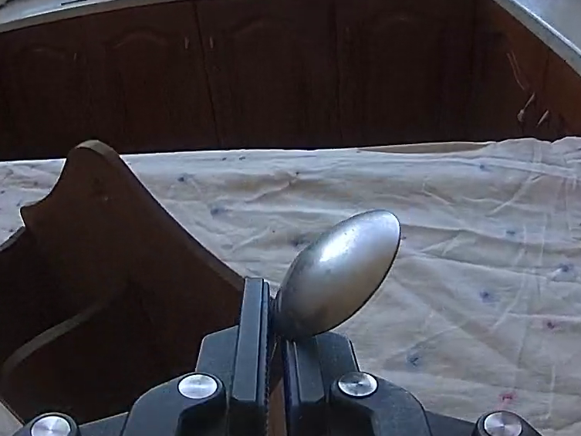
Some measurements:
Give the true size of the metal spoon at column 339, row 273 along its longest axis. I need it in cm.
about 3.7 cm
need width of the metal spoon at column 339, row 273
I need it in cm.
about 1.8 cm
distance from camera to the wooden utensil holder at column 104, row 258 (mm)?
about 161 mm
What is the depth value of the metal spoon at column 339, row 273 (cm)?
about 9.8 cm
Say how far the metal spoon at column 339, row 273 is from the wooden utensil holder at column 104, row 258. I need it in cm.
about 9.7 cm
